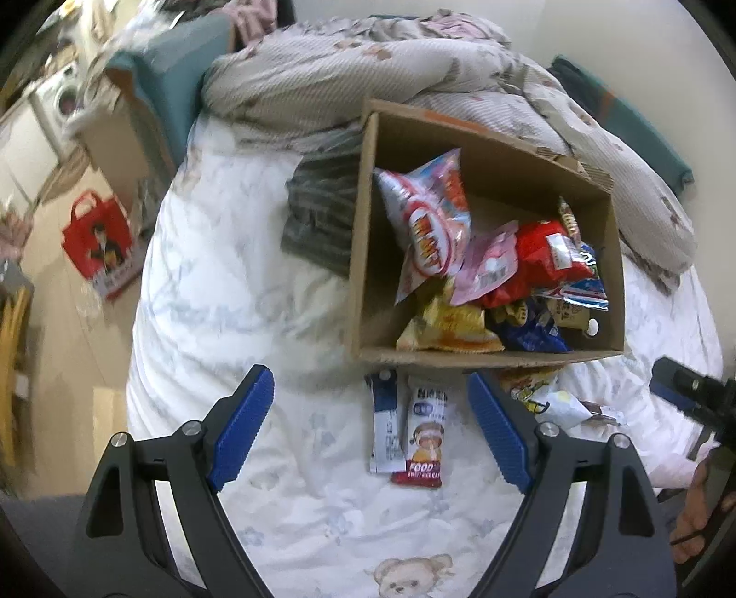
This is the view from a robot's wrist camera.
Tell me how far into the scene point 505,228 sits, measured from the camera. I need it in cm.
Around 24 centimetres.
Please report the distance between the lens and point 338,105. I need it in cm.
Around 35 centimetres.
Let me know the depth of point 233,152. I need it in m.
Around 0.37 metres.
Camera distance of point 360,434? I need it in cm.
Around 22 centimetres.
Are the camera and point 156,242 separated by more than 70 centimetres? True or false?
False.
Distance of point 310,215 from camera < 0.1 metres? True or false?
False.
